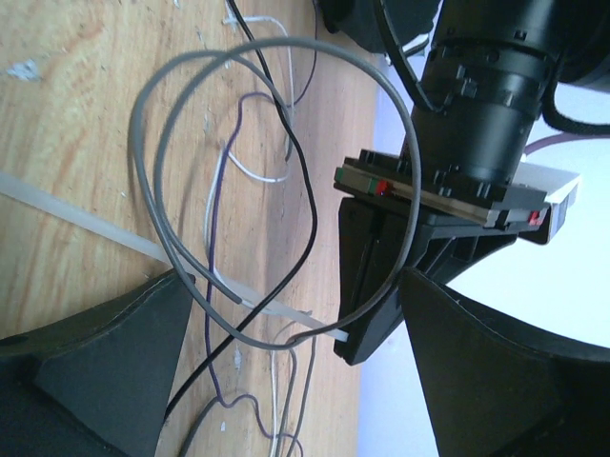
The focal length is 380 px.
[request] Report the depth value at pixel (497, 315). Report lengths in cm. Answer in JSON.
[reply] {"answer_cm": 9.6}
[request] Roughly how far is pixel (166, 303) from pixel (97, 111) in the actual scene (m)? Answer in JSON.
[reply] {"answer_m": 0.064}
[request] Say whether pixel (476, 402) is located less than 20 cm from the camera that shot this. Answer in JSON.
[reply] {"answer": true}
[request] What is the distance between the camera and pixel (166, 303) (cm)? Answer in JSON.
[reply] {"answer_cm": 11.9}
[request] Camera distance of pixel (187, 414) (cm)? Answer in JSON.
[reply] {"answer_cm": 16.8}
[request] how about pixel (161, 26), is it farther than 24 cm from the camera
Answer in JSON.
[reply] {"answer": false}
